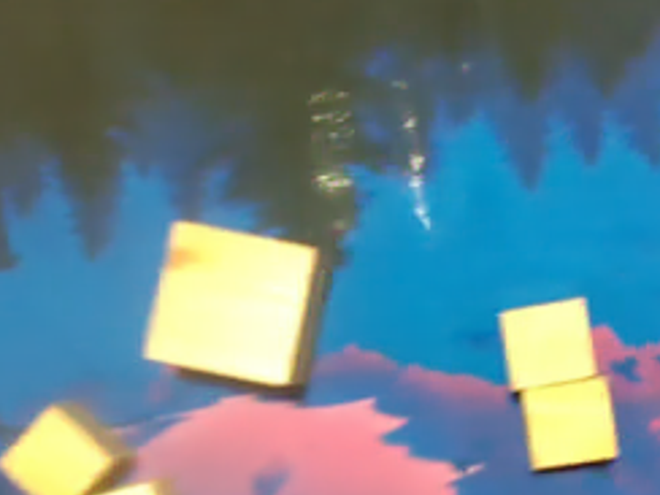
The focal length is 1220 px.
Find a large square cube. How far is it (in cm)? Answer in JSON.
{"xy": [239, 288], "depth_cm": 42.3}
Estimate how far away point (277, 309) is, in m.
0.422
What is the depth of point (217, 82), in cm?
47.0
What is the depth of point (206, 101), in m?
0.471
